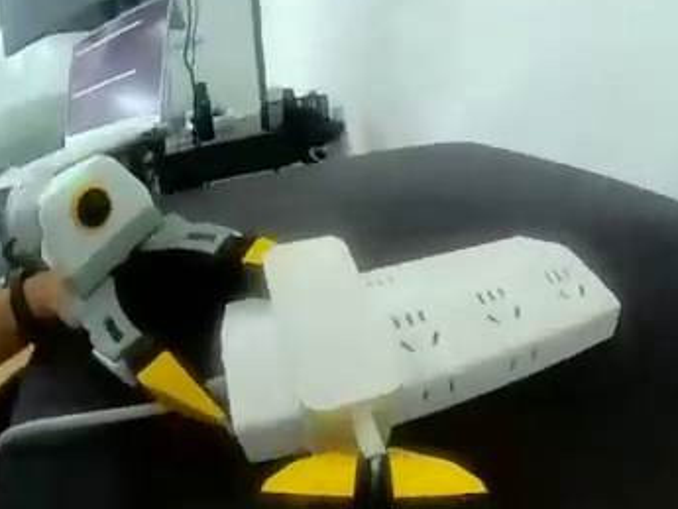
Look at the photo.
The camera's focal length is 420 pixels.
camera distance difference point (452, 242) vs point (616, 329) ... 14.1 centimeters
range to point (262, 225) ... 43.9 centimeters
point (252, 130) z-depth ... 144.4 centimeters
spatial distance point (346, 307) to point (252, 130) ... 143.6 centimeters
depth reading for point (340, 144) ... 148.3 centimeters
